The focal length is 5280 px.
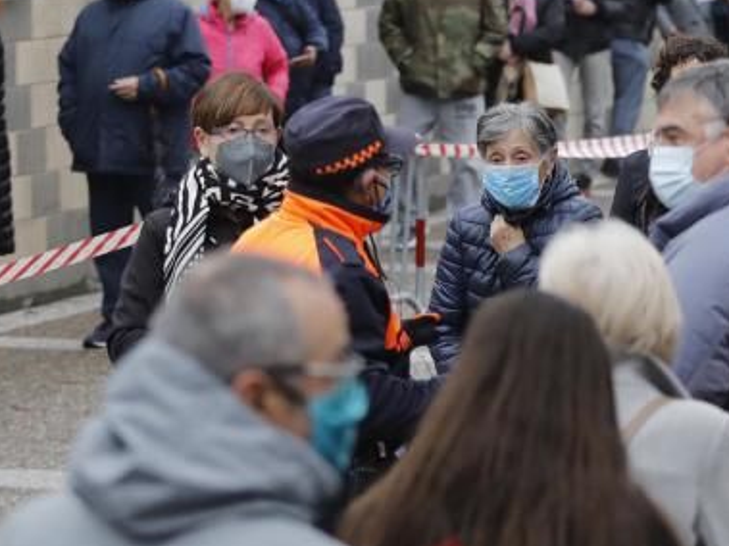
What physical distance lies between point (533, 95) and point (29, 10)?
644cm

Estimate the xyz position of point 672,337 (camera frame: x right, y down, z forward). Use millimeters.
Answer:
(482, 101, 8270)

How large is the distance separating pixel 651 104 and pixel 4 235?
19.3 metres

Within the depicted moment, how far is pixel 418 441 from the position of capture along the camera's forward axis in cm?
724

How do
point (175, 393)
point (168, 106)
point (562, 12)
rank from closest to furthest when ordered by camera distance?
point (175, 393) < point (168, 106) < point (562, 12)

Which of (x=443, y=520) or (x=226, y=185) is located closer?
(x=443, y=520)

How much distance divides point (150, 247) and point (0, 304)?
45.0 feet

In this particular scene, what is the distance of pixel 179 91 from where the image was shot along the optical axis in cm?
2416

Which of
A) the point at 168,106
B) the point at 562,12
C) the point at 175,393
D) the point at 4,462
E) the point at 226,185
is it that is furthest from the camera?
the point at 562,12

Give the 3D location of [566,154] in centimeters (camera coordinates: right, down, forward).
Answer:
(115, -67, 3005)

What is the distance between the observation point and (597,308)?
8.12 metres

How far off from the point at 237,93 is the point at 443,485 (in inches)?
270

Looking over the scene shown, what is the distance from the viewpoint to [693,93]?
411 inches

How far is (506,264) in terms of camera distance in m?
14.5

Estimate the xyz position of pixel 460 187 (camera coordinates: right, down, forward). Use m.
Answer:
(0.55, -0.49, 30.42)

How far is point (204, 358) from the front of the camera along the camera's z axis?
6182 millimetres

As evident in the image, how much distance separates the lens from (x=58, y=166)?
91.8ft

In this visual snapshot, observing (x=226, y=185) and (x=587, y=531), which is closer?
(x=587, y=531)

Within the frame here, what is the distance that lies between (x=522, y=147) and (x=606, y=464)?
24.8ft

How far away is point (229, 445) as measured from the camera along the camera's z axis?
607cm

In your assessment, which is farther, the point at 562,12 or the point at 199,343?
the point at 562,12

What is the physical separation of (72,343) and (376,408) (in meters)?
14.4

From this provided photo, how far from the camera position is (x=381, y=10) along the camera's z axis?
31.0m
